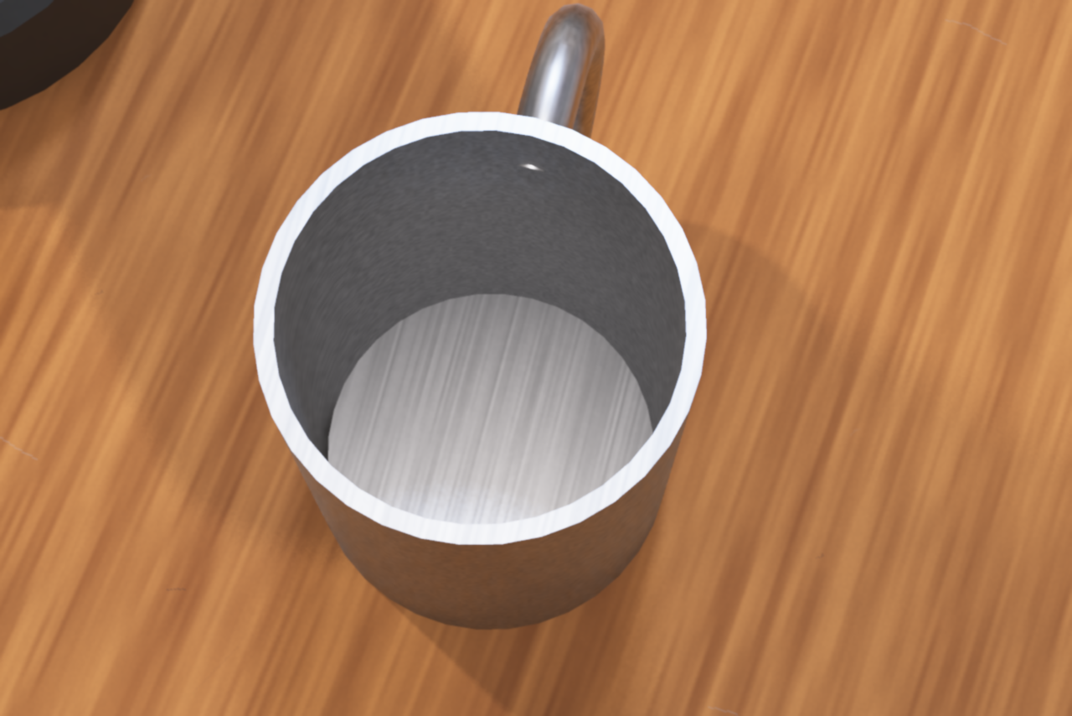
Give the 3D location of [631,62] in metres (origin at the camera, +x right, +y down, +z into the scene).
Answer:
(0.020, -0.062, 0.402)

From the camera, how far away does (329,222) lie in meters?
0.310

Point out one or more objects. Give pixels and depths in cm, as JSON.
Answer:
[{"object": "mug", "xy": [486, 350], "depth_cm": 38.0}]

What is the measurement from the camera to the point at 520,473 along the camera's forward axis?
0.373 metres

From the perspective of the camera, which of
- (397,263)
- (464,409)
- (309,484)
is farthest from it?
(464,409)

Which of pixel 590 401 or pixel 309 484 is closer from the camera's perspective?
pixel 309 484

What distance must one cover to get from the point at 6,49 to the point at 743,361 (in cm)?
15.8

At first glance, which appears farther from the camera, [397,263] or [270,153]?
[270,153]

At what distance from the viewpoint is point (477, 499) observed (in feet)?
1.220

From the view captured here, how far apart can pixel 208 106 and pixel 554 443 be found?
0.103 meters

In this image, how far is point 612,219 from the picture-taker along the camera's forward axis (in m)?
0.319

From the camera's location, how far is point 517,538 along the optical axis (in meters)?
0.285

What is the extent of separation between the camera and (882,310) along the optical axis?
387 millimetres

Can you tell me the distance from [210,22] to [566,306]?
100 millimetres

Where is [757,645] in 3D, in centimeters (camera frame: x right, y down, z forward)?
(4.3, 5.5, 36.8)

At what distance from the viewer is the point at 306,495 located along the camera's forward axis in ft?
1.234

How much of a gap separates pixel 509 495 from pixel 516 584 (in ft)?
0.168

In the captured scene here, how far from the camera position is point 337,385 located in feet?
1.221
